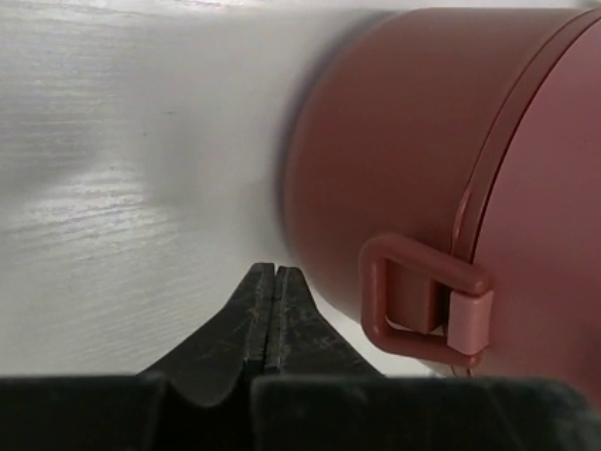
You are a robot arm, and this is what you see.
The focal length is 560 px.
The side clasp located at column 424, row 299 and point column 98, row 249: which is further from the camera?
Point column 98, row 249
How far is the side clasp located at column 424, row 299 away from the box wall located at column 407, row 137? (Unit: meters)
0.05 meters
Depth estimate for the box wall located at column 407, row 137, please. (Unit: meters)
0.17 meters
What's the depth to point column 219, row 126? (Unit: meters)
0.20 meters
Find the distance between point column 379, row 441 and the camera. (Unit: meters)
0.03 meters
